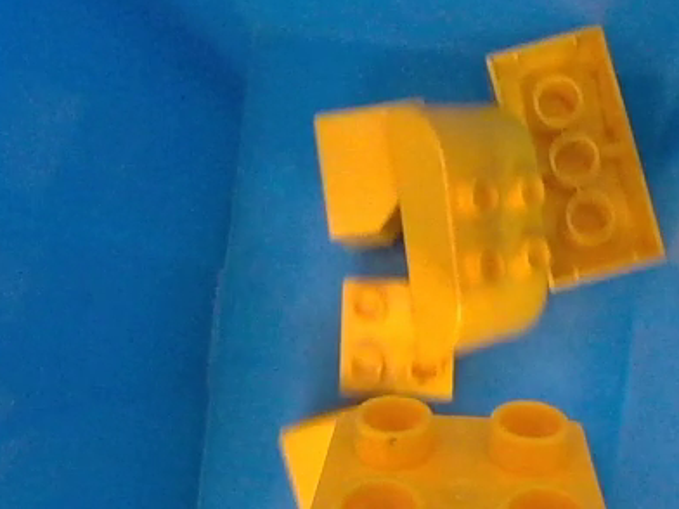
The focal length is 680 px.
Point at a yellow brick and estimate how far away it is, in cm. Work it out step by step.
Position in the image: (555, 82)
Endpoints: (542, 41), (610, 274)
Span in the image = √((610 − 542)² + (274 − 41)²) = 243 px
Actual span ≈ 6.4 cm
Depth = focal length × actual span / span in the image = 680 × 6.4 / 243 = 17.9 cm
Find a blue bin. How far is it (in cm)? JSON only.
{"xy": [113, 269], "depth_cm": 14.7}
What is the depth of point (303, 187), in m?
0.206
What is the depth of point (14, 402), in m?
0.120
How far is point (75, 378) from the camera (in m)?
0.138
